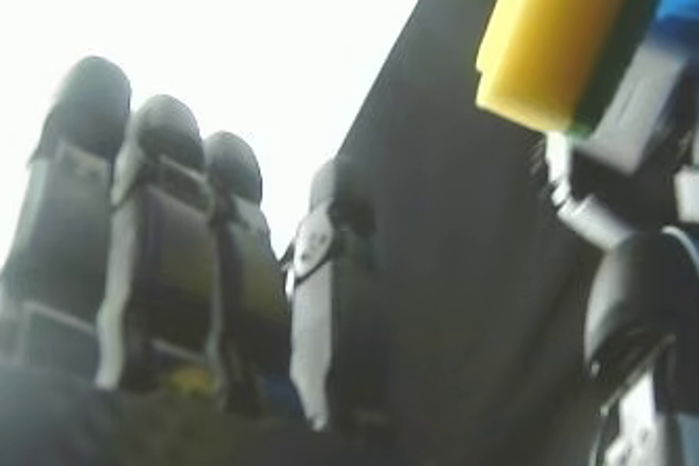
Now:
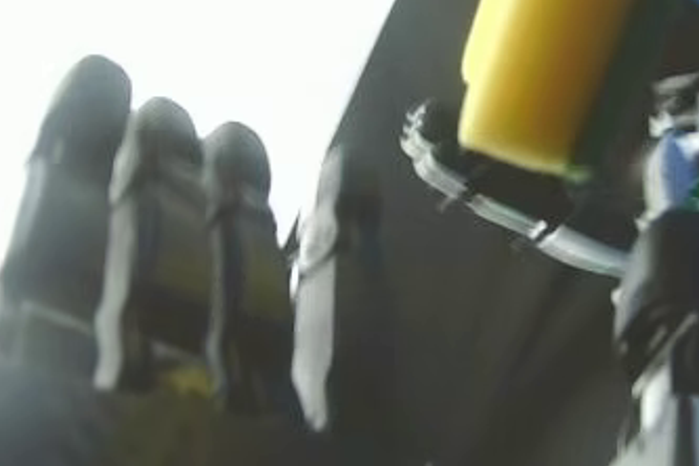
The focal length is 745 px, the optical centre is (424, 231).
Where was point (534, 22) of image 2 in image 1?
out of view
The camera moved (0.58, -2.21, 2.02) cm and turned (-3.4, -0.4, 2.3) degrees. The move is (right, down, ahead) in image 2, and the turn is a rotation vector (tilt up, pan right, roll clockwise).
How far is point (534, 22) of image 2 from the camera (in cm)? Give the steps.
Same point in image 1: out of view, so can't triangulate
Depth by eye ≈ 12.9 cm
